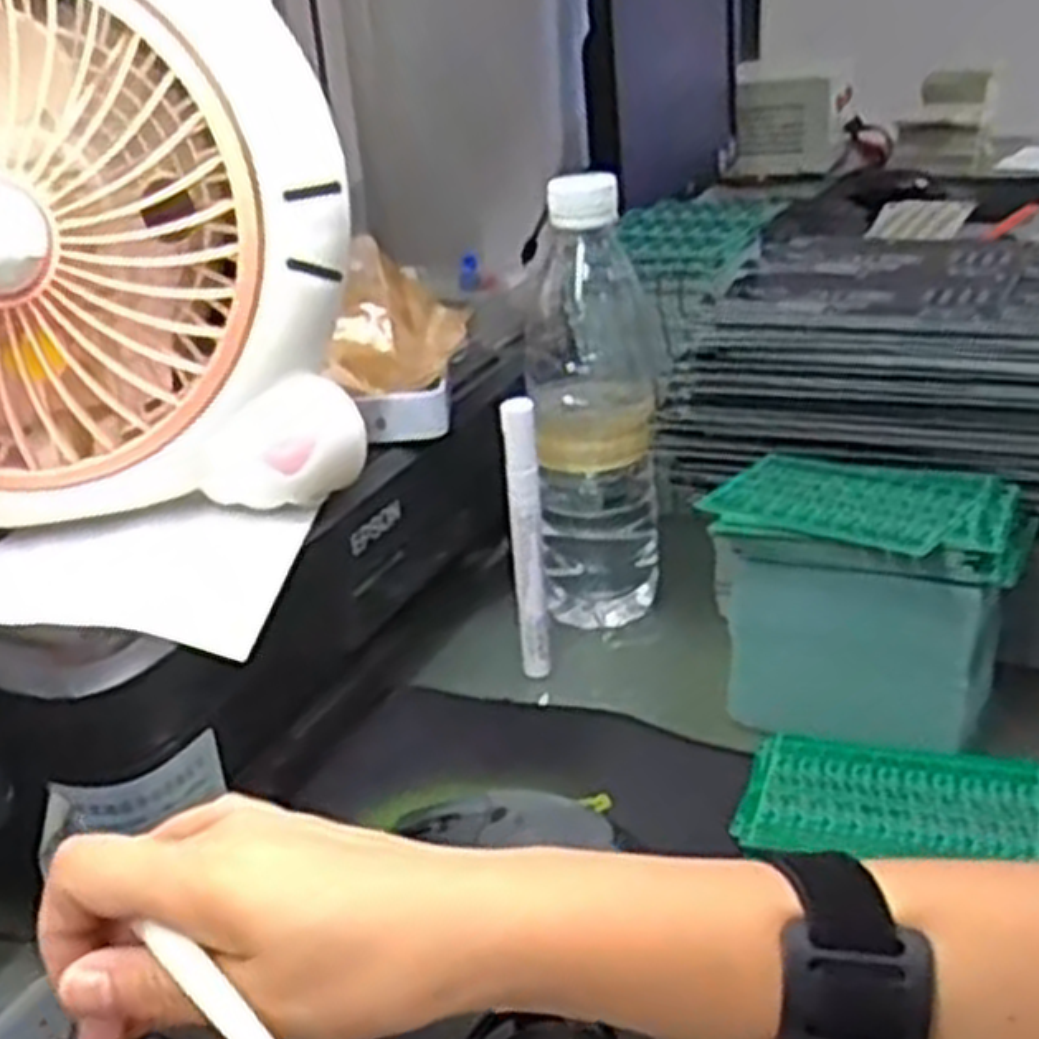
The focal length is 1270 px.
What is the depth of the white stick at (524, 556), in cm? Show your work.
Opposite edges: (515, 396), (539, 681)
Actual span ≈ 14.0 cm
Span in pixels = √((539 − 515)² + (681 − 396)²) = 286 px
Distance from the camera = focal length × actual span ÷ span in pixels = 1270 × 14.0 ÷ 286 = 62.2 cm
